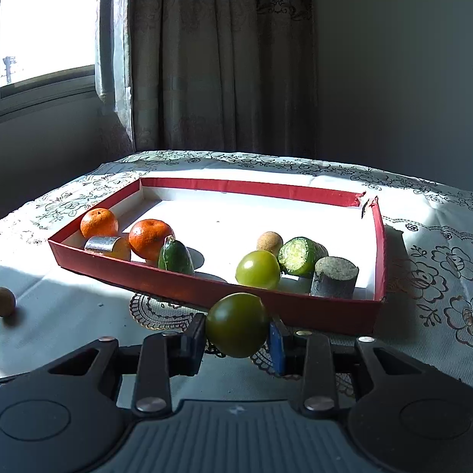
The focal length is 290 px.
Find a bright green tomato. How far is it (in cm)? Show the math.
Position in the image: (258, 270)
Endpoints: (238, 265), (280, 271)
Span in the image = √((280 - 238)² + (271 - 265)²) = 42 px
Actual span ≈ 3.2 cm
Depth = focal length · actual span / span in the image = 290 · 3.2 / 42 = 22.1 cm
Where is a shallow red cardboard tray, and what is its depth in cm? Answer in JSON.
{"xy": [352, 317], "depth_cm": 17.3}
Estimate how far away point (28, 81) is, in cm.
58.4
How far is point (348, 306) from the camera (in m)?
0.169
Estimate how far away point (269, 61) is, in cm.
95.0
